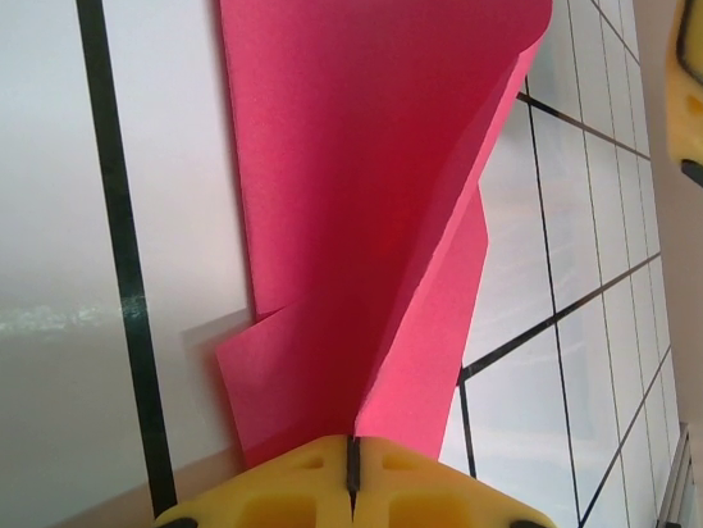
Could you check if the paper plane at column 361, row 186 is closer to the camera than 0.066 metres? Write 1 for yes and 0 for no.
0
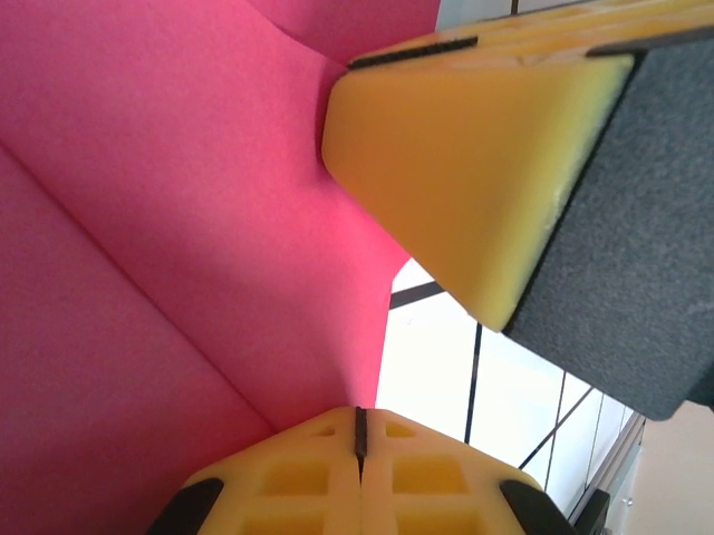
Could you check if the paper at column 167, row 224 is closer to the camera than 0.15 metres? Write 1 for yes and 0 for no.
1
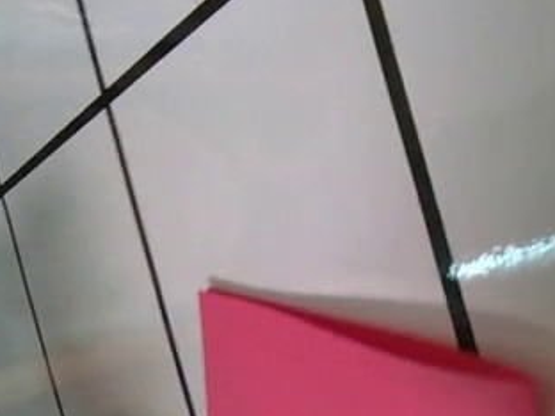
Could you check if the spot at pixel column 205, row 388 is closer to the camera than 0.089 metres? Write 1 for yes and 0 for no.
0
